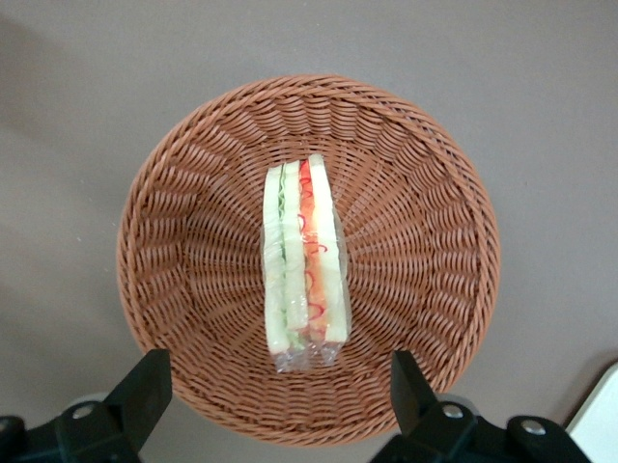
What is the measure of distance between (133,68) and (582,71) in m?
0.376

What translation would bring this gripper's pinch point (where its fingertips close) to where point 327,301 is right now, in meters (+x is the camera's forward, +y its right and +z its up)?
(0.059, 0.022, 0.014)

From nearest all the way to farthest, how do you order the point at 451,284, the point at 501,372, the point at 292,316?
the point at 292,316
the point at 451,284
the point at 501,372

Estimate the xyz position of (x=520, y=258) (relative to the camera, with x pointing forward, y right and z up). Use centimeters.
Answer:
(33.7, 18.9, -1.9)

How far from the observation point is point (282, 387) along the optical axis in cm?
33.7

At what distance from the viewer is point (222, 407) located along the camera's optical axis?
12.30 inches

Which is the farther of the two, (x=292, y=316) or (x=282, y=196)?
(x=282, y=196)

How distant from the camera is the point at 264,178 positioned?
0.313 meters

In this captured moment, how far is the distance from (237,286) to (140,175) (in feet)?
0.397

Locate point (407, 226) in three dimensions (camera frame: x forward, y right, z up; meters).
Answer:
(0.319, 0.081, 0.009)

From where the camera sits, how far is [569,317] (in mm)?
345

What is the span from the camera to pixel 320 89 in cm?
26.1

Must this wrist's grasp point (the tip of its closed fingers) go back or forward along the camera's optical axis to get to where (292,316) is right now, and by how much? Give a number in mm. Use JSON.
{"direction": "forward", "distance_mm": 54}

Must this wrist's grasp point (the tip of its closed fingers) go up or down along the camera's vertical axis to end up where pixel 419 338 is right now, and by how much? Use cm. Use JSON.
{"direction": "down", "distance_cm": 3.6}

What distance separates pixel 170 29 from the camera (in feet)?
1.017

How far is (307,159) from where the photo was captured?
0.938 ft

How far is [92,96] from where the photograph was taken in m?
0.319

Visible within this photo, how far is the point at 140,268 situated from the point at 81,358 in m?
0.140

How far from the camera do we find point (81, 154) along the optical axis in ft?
1.072

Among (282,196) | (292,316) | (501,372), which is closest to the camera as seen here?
(292,316)

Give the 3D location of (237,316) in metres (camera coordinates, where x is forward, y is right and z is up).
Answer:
(0.334, -0.067, -0.072)

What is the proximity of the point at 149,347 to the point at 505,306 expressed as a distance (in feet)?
1.024

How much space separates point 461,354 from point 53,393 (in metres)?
0.379

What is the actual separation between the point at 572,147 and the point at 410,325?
0.208 m

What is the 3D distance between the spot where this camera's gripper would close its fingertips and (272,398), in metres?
0.189

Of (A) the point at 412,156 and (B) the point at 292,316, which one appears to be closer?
(B) the point at 292,316

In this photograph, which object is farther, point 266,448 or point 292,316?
point 266,448
